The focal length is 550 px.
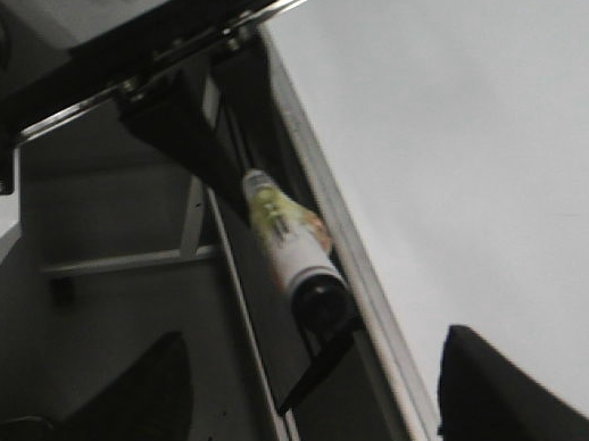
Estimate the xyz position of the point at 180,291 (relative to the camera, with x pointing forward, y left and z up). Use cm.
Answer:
(119.0, 24.0, -15.0)

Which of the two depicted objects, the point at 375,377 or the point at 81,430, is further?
the point at 375,377

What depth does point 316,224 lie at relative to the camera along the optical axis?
194mm

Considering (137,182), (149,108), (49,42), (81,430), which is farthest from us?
(137,182)

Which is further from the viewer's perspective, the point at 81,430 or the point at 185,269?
the point at 185,269

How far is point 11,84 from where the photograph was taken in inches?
7.94

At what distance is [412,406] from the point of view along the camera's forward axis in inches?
13.01

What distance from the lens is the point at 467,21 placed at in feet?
1.308

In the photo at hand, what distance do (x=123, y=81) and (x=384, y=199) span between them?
0.742ft

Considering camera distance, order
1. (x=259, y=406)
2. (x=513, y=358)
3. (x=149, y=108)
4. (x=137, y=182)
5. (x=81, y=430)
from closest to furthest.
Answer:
(x=81, y=430) < (x=149, y=108) < (x=513, y=358) < (x=259, y=406) < (x=137, y=182)

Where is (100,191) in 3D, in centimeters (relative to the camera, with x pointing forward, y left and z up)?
(126.9, 43.1, 6.5)

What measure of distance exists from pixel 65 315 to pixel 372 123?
0.912 metres

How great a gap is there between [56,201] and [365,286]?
3.431ft

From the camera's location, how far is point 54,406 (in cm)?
103.0

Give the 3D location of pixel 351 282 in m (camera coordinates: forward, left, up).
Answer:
(0.365, -0.038, -0.041)

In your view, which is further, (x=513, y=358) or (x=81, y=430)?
(x=513, y=358)

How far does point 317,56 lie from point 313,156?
0.094 meters

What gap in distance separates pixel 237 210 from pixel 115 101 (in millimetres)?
61

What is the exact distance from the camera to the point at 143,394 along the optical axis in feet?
0.284

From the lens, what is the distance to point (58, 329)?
110.7 cm

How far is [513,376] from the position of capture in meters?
0.089

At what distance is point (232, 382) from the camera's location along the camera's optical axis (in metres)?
1.117

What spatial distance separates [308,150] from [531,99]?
15.7cm
